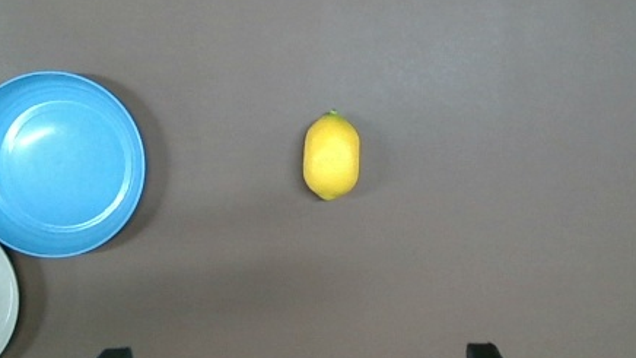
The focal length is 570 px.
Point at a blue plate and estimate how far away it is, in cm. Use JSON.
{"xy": [51, 148], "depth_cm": 60.9}
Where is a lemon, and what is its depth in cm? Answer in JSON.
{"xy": [333, 143], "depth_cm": 56.1}
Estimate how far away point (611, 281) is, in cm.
63.3
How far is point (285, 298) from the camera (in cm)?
62.8
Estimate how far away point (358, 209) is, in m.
0.62
